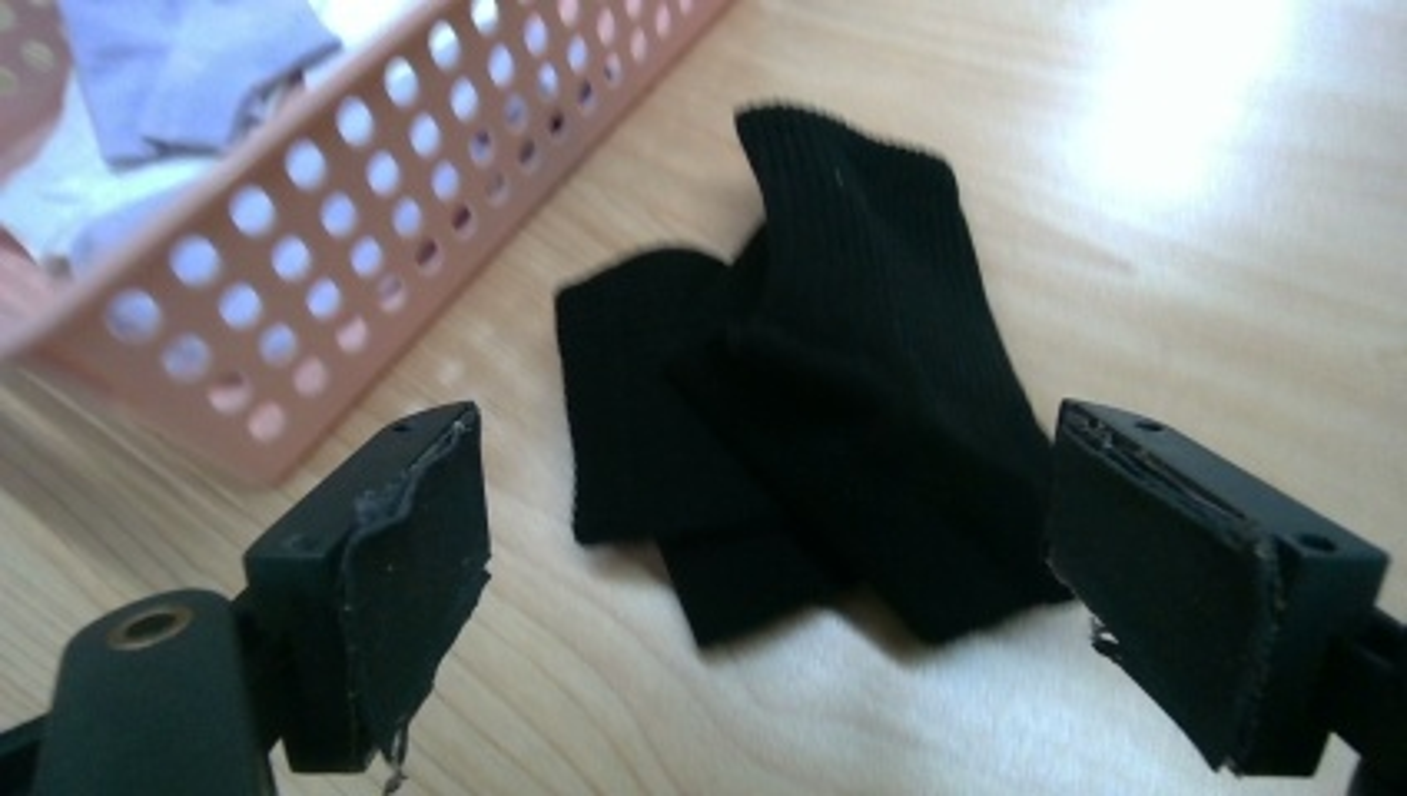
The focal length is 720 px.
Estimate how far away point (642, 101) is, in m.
0.260
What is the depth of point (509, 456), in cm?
19.5
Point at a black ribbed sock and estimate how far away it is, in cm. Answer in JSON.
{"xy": [851, 386], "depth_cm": 14.5}
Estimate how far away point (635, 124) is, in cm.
25.4
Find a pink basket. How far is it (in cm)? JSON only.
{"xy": [240, 320], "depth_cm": 15.7}
